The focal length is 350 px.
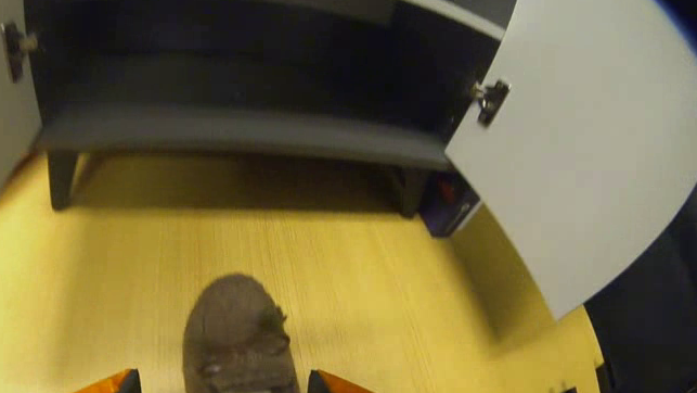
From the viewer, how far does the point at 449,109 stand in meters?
0.417

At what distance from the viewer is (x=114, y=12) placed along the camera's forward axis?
1.208ft

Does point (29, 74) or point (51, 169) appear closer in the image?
point (29, 74)

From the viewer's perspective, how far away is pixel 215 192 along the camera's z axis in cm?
42.5

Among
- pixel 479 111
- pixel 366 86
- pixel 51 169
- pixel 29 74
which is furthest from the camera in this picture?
pixel 366 86

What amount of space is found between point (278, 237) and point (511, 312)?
35.5 cm

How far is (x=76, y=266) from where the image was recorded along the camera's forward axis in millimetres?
266

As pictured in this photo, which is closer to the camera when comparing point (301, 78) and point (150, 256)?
point (150, 256)

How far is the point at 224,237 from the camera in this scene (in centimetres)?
37.2

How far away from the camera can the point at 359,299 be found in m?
0.370

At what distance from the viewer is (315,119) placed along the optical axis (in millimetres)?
380

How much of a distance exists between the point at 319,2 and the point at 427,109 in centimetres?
24.9

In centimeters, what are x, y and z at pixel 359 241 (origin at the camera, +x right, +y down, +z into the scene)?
(1.5, 6.4, 44.3)

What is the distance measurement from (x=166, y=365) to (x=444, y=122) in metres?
0.431

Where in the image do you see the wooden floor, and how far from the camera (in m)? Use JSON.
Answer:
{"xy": [77, 275], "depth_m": 0.260}

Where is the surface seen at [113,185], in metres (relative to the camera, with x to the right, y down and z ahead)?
(-0.298, -0.024, 0.371)

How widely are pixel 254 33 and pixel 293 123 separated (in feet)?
0.826

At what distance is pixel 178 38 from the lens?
0.446 m
